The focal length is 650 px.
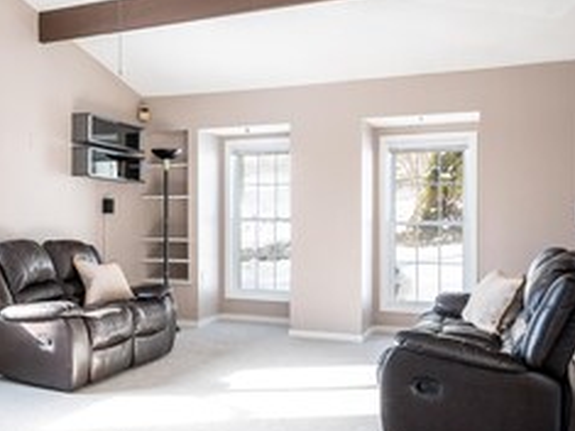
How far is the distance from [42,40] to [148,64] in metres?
1.22

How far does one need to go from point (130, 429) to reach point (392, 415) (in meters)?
1.44

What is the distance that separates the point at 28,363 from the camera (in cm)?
433

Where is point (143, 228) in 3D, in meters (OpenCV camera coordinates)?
(-1.72, 0.17, 7.38)

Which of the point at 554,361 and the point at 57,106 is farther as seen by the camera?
the point at 57,106

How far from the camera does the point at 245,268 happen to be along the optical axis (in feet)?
24.9

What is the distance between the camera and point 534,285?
3826 mm

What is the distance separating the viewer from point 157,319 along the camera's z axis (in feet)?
17.3

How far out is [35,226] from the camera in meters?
5.58

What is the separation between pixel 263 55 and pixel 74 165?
2099 millimetres

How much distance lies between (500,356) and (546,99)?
3493mm

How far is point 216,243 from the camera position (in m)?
7.46

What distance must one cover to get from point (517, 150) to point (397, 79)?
1.26 meters

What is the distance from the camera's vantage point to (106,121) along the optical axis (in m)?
6.30

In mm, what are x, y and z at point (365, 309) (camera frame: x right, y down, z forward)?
(727, 957, 6627)

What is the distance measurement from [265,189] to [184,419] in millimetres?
4090

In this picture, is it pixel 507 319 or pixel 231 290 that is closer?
pixel 507 319

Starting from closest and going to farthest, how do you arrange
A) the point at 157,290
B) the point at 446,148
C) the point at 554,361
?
the point at 554,361 < the point at 157,290 < the point at 446,148

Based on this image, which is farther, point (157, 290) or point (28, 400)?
point (157, 290)

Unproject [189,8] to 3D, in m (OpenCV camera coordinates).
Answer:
(-0.82, -1.65, 5.20)

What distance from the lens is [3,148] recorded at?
17.1 ft

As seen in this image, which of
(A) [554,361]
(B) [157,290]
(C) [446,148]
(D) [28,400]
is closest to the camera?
(A) [554,361]

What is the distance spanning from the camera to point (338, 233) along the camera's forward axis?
660cm
